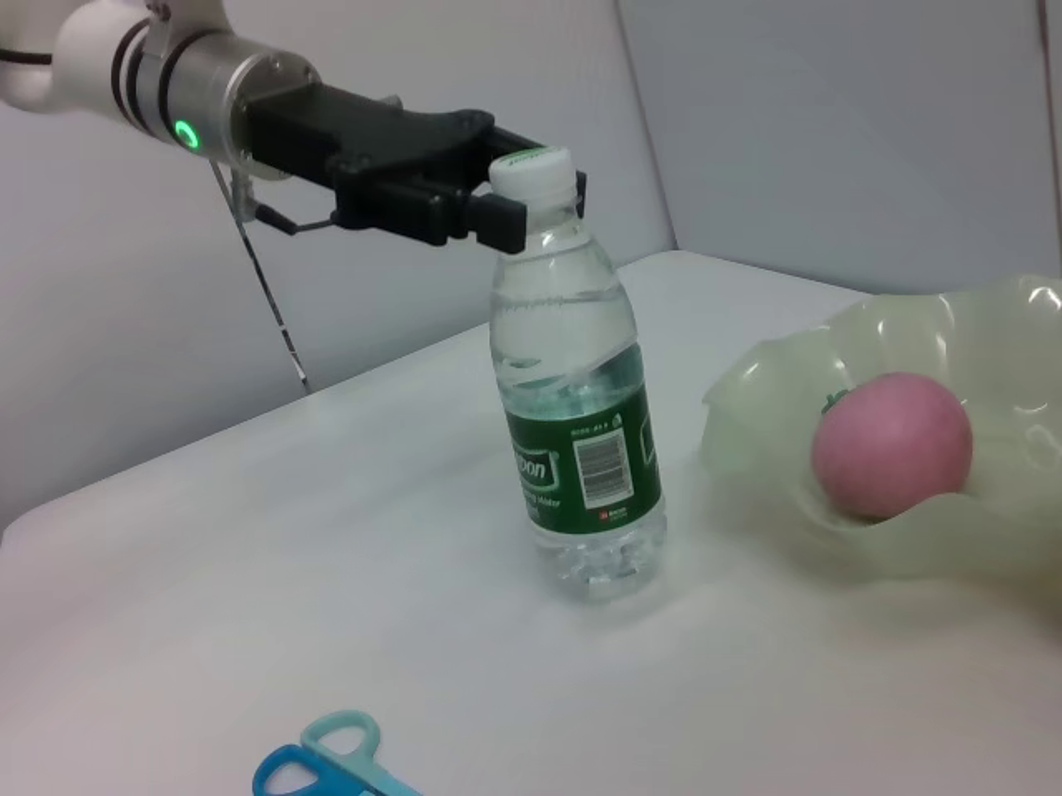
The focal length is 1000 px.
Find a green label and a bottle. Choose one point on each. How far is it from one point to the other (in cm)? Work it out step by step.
Green label: at (588, 471), depth: about 41.6 cm
Bottle: at (566, 352), depth: about 39.6 cm
Offset across the image: about 5.0 cm
Depth offset = 41.6 - 39.6 = 2.0 cm
Total distance = sqrt(offset across the image^2 + depth offset^2) = sqrt(5.0^2 + 2.0^2) = 5.4 cm
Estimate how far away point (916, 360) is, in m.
0.516
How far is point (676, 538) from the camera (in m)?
0.480
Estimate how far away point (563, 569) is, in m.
0.450
